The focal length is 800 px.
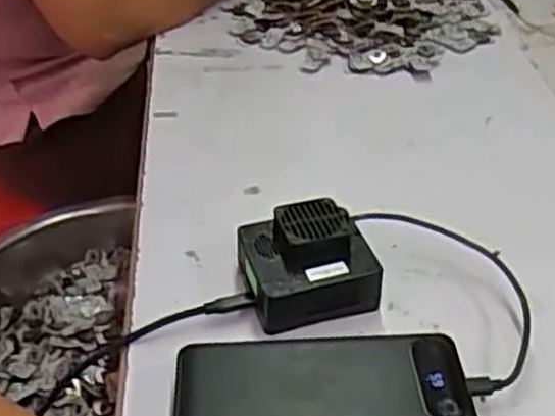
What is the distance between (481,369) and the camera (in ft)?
1.465

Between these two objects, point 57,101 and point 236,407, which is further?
point 57,101

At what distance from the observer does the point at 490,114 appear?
700mm

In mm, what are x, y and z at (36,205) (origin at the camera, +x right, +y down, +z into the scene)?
(-303, -3, 1009)

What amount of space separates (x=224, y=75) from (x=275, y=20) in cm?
12.6

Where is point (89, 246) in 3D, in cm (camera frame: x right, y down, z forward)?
(-22.9, 4.7, 97.4)

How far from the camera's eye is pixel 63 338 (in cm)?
84.1

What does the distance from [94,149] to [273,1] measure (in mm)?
270

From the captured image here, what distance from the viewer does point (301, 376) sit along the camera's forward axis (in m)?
0.430

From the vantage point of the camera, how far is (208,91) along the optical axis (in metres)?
0.732

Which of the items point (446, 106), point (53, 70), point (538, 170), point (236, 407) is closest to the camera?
point (236, 407)

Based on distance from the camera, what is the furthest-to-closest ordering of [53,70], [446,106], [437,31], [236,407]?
[53,70] > [437,31] > [446,106] > [236,407]

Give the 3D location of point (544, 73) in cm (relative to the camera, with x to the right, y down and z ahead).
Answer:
(26.2, -13.2, 77.3)

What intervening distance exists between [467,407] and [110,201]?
2.042 ft

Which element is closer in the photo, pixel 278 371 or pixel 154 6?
pixel 278 371

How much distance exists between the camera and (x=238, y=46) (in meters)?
0.812

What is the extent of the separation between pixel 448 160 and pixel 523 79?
16.0cm

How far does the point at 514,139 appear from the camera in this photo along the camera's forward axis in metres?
0.674

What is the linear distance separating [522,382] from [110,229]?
62.3 cm

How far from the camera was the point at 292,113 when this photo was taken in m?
0.705

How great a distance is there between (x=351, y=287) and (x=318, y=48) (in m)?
0.371

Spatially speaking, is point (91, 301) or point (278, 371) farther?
point (91, 301)

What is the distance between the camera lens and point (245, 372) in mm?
433
